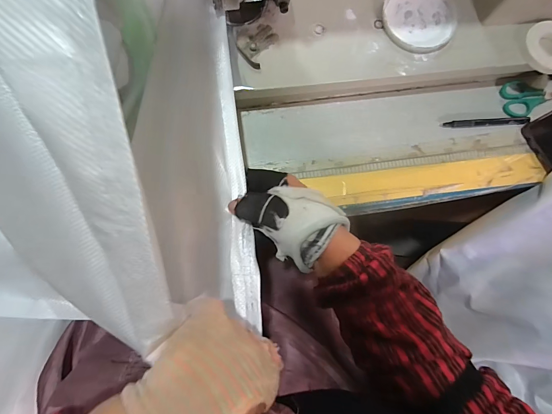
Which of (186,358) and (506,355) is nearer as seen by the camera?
(186,358)

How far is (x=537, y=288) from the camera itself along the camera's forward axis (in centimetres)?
47.9

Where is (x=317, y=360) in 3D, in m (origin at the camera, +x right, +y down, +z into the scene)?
(0.047, 0.172, 0.356)

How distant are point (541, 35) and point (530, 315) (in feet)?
1.332

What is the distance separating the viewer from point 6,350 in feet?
1.542

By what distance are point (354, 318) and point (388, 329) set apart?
3.0cm

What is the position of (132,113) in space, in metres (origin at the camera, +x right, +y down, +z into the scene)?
(-0.164, -0.108, 0.356)

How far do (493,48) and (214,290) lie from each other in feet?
1.471

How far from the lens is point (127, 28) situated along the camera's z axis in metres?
0.342

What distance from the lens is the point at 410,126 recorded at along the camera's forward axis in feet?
1.361

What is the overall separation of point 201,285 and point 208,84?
22.2cm

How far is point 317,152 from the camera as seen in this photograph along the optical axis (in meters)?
0.406

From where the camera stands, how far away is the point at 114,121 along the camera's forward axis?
0.426 feet

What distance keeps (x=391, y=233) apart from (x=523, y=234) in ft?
2.562

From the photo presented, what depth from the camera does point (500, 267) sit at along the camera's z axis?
51.4 cm

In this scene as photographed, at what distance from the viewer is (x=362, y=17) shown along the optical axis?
0.369m

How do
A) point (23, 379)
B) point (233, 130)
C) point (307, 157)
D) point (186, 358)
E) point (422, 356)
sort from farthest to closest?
point (23, 379) > point (307, 157) > point (233, 130) > point (422, 356) > point (186, 358)

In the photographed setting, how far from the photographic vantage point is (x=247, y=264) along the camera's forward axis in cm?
31.2

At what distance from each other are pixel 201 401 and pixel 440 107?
0.430 meters

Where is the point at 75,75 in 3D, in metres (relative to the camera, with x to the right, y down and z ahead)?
(-0.079, -0.053, 0.123)

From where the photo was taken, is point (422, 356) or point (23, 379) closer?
point (422, 356)

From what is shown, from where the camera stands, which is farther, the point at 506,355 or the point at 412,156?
the point at 506,355

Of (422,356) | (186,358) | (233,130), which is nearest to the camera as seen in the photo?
(186,358)
